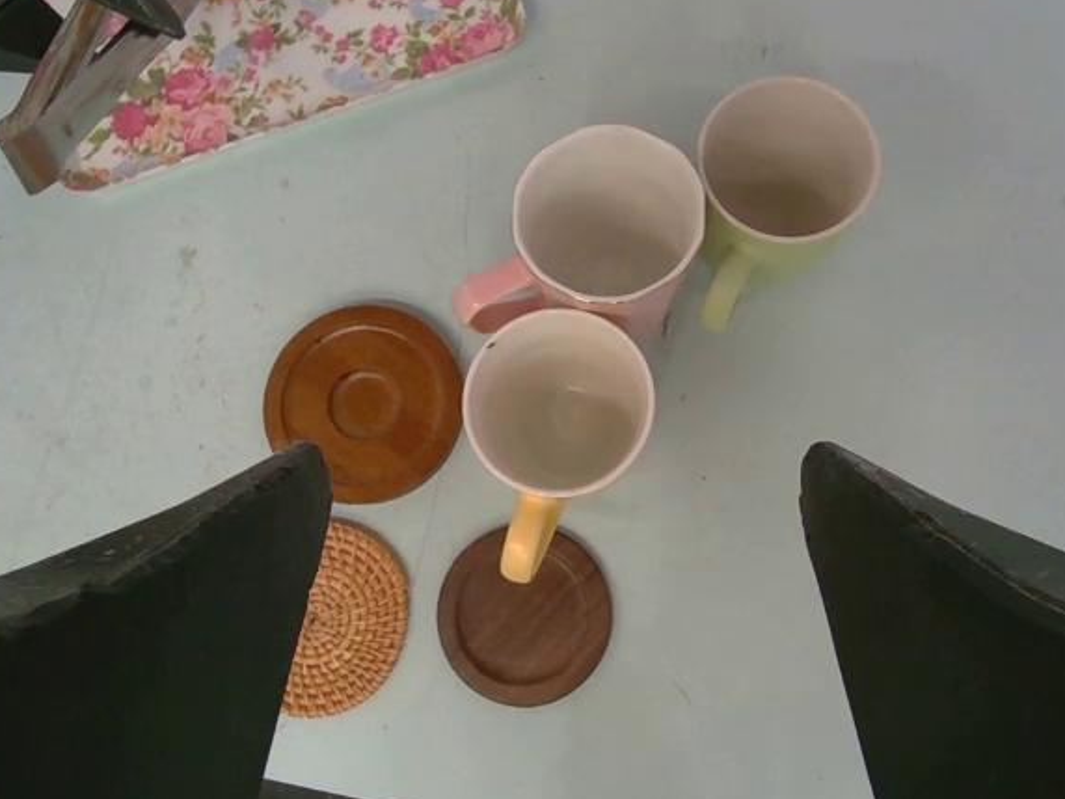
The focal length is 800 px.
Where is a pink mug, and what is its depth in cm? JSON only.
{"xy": [607, 194], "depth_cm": 37.9}
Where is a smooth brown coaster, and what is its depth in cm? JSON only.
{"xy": [367, 380], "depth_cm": 44.1}
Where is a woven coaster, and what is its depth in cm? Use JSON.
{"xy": [356, 615], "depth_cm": 41.3}
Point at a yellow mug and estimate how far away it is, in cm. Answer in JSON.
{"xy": [559, 386], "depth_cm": 41.2}
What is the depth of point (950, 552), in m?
0.092
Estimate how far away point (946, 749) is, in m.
0.092
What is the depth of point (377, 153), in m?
0.479
